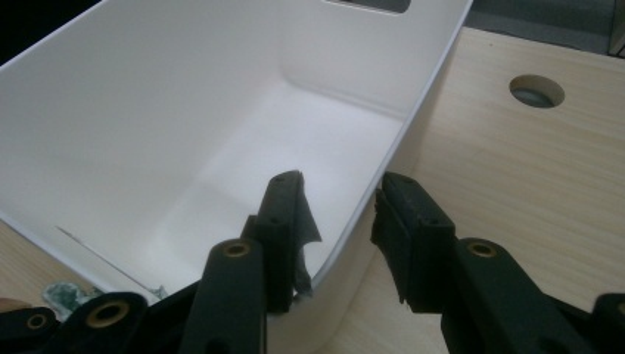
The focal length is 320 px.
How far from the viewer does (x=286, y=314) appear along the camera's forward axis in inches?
3.03

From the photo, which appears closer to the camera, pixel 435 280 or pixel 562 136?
pixel 435 280

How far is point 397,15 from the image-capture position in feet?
0.817

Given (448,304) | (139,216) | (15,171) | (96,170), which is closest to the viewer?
(448,304)

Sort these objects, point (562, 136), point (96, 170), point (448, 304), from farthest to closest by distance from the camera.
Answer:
point (562, 136) → point (96, 170) → point (448, 304)

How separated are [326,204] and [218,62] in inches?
5.82

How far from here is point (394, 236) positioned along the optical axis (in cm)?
8.3

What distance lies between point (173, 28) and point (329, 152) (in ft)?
0.502

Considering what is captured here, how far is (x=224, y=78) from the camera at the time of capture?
0.912 feet

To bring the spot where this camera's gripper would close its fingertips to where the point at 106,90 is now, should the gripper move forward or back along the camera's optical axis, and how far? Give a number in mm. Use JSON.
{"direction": "forward", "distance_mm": 90}

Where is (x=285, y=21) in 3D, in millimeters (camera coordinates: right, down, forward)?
(-25, -144, 295)

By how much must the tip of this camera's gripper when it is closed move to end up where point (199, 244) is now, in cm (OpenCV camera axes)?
(-9.4, 4.5, 13.1)

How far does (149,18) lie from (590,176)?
13.81 inches

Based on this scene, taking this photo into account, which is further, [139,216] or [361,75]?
[361,75]

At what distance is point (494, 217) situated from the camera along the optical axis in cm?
24.4

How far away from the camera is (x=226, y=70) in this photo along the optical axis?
276 millimetres

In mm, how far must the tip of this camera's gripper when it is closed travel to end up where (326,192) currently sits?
150

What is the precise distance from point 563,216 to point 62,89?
34.6 centimetres

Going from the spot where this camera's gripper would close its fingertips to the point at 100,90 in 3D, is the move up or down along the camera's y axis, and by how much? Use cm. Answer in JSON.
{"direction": "up", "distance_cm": 6.1}

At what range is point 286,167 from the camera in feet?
0.913

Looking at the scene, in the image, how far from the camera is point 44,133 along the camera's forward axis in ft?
0.597

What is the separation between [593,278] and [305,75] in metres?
0.281

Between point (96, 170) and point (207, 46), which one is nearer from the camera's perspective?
point (96, 170)

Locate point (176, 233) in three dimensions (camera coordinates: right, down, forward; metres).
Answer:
(-0.106, 0.045, 0.250)

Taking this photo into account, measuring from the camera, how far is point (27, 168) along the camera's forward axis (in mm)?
180

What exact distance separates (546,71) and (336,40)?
22.2cm

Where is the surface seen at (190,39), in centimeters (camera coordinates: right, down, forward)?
(-9.1, -10.3, 24.0)
